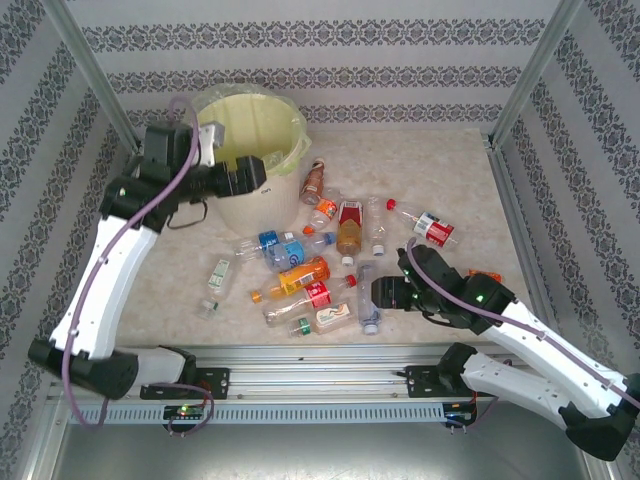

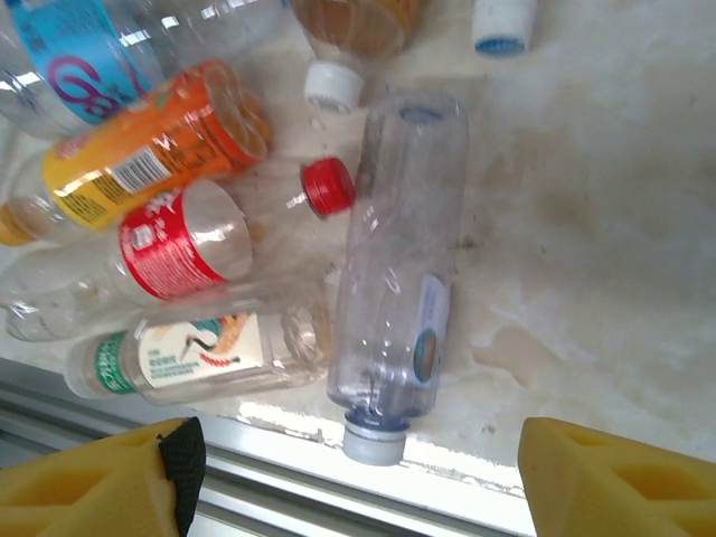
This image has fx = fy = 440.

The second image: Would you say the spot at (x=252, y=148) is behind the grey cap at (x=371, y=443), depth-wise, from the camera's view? yes
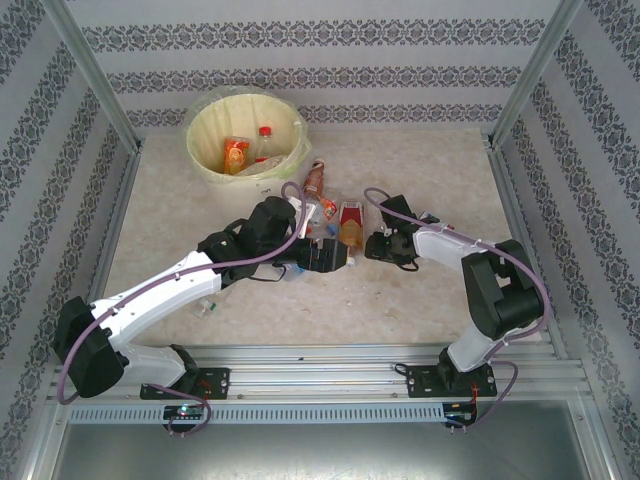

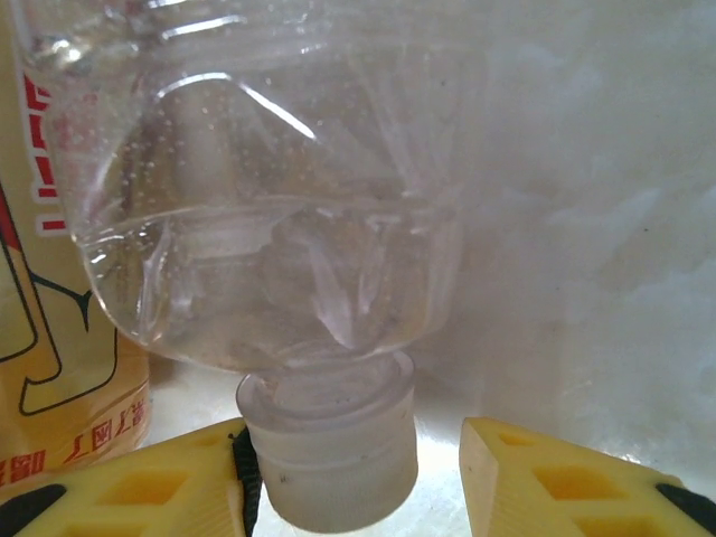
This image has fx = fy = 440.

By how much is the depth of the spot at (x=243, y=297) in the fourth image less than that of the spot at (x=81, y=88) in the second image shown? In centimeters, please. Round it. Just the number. 14
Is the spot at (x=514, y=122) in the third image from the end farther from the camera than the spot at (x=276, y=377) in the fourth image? yes
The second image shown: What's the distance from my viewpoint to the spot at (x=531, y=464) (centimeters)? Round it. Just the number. 9
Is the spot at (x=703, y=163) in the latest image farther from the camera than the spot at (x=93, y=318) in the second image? no
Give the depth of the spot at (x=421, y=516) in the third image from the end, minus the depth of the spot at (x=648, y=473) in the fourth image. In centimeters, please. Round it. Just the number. 18
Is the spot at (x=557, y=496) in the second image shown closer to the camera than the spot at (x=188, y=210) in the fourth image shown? yes
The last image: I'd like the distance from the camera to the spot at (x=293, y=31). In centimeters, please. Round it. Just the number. 9
